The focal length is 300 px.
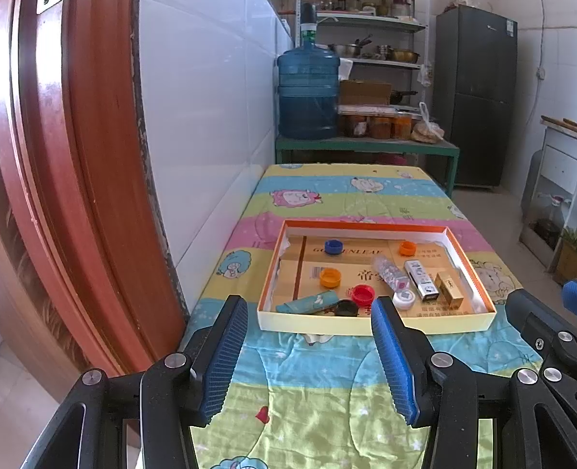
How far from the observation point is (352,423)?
0.242 metres

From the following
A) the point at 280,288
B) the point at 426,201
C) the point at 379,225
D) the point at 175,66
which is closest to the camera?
the point at 175,66

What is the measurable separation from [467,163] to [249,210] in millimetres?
2091

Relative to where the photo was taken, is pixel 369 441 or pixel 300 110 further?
pixel 300 110

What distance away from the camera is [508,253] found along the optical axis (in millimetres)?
1323

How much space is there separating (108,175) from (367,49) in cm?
245.0

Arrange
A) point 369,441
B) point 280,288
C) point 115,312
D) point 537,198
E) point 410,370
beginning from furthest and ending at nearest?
point 537,198, point 280,288, point 115,312, point 369,441, point 410,370

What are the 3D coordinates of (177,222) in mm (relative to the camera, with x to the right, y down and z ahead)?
(-136, -14, 346)

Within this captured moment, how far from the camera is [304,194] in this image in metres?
0.722

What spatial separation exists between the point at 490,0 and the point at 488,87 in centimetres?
119.9

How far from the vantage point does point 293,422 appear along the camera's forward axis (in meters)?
0.248

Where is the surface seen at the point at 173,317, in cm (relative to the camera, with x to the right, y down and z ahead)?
(-13.9, 10.0, 33.3)

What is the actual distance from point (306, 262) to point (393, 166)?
604 mm

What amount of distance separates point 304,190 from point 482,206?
1751mm

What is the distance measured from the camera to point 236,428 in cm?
24.1

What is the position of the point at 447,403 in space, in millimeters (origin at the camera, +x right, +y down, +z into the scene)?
(38, 42, 57)

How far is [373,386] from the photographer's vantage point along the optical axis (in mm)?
276

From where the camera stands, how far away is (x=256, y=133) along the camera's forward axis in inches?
31.30

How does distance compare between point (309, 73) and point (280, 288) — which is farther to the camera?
point (309, 73)

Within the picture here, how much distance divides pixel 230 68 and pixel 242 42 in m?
0.130

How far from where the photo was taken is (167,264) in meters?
0.323

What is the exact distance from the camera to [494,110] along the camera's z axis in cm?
175.9

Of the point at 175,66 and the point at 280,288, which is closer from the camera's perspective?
the point at 175,66
